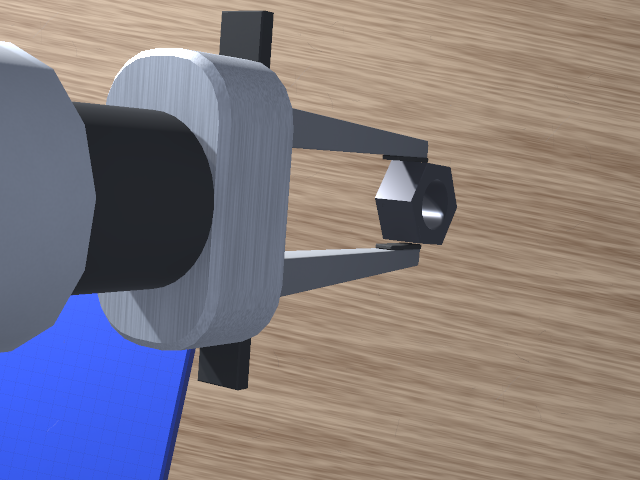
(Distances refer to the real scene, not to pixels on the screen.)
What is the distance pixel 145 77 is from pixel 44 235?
9.6 centimetres

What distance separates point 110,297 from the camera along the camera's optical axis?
1.144ft

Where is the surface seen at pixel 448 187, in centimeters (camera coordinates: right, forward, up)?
(5.2, 46.1, 2.1)

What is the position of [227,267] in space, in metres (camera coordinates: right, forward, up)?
(-0.027, 0.327, -0.008)

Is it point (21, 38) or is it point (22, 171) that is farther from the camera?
point (21, 38)

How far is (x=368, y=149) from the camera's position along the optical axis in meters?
0.414

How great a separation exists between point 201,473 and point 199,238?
107.4 cm

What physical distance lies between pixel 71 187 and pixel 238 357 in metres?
0.119

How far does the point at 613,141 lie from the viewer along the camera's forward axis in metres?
1.379

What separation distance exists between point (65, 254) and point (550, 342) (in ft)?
3.786

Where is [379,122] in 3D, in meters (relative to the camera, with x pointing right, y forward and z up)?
(0.073, 1.382, 0.144)

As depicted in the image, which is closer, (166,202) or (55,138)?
(55,138)

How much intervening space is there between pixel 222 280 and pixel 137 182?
0.045 meters

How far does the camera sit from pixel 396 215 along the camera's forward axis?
44.7cm

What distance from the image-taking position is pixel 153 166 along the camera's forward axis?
0.301m

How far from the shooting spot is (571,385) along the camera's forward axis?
1355 millimetres

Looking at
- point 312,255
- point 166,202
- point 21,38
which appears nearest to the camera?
point 166,202

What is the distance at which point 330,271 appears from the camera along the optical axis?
401 mm

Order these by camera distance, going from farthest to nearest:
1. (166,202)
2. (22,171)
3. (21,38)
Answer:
(21,38) → (166,202) → (22,171)

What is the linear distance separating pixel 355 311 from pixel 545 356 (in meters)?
0.234

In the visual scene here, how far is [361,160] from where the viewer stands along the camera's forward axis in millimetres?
1379

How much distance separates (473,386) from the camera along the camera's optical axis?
4.448 feet
